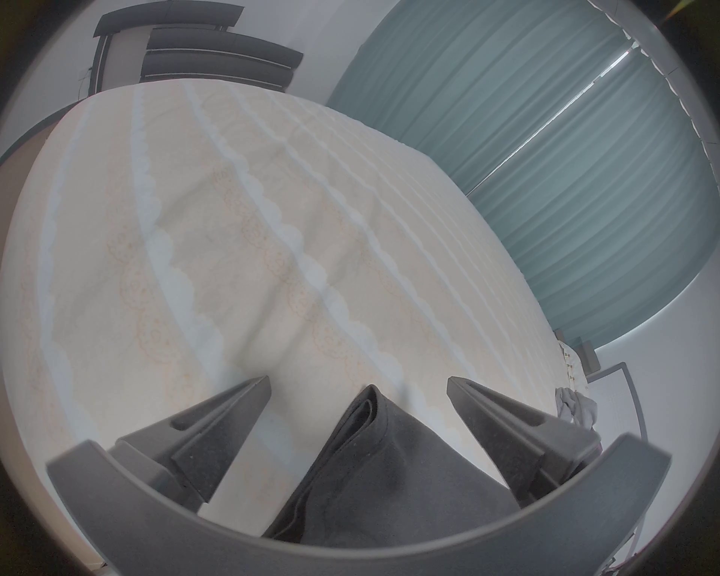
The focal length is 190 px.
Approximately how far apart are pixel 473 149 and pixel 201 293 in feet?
5.358

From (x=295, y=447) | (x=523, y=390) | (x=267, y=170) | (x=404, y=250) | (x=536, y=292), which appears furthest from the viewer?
(x=536, y=292)

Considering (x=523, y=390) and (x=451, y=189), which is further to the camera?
(x=451, y=189)

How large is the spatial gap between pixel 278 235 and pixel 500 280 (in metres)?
0.526

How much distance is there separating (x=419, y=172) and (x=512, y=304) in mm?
439

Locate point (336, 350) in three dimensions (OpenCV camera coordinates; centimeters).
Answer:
(-1.4, 3.6, 11.1)

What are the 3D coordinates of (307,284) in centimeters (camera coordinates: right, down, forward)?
(-3.3, -0.2, 12.0)

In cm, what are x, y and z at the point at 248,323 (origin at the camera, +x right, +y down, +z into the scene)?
(-5.6, 1.8, 9.0)

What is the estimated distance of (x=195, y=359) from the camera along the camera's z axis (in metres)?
0.067

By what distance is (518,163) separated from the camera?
91.9 cm

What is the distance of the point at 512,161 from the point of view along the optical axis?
3.062 feet

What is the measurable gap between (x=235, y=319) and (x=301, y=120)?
1.124ft

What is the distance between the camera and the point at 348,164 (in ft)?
0.804

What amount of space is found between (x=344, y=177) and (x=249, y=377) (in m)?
0.226

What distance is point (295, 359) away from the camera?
0.096 m

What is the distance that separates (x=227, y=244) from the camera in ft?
0.330

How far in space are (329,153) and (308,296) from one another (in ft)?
0.738

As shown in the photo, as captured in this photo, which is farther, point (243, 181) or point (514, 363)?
point (514, 363)

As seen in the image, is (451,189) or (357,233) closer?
(357,233)

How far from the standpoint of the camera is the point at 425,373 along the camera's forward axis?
14.0 cm

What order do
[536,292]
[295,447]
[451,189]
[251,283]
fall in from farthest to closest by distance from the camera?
[536,292], [451,189], [251,283], [295,447]

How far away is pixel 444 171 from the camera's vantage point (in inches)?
48.93

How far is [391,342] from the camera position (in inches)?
5.36
